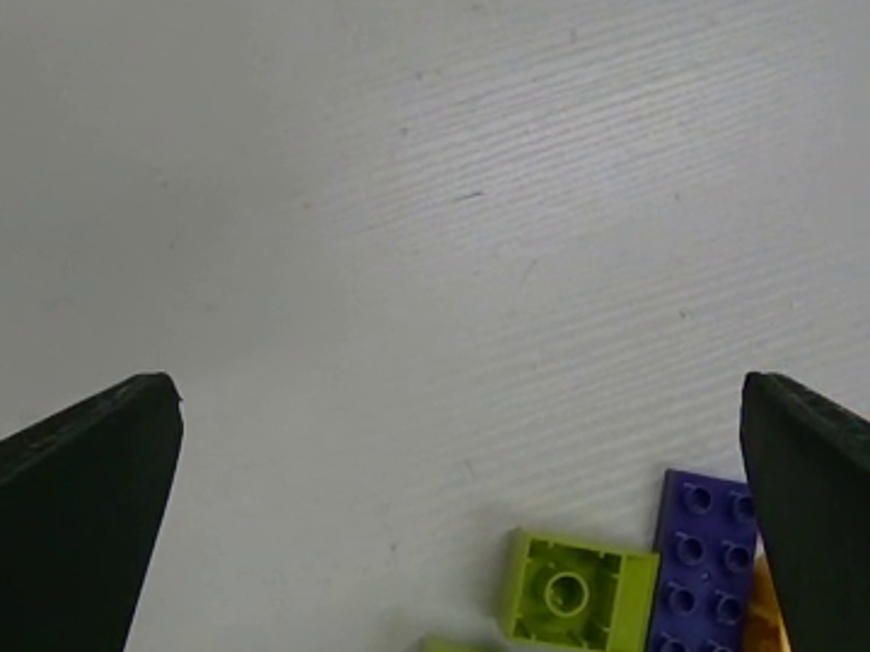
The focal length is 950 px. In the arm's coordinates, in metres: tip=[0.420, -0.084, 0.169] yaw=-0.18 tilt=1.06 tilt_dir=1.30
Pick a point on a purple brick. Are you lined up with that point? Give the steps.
Purple brick: pixel (706, 530)
Going straight down, the gripper lands at: (396, 422)
Error right in the picture: about 0.099 m
Error up in the picture: about -0.035 m
Picture right, in the arm's axes = (cos(yaw), sin(yaw)) = (cos(-0.18), sin(-0.18)) = (0.984, -0.179)
Picture up, in the arm's axes = (-sin(yaw), cos(yaw)) = (0.179, 0.984)
Move = error right * picture right + error up * picture up = 0.099 * (0.984, -0.179) + (-0.035) * (0.179, 0.984) = (0.091, -0.052) m
New position = tip + move = (0.420, -0.084) + (0.091, -0.052) = (0.511, -0.136) m
Length of the move = sqrt(0.091^2 + (-0.052)^2) = 0.105 m
Lined up (within 0.02 m)? 0.105 >= 0.02, so no
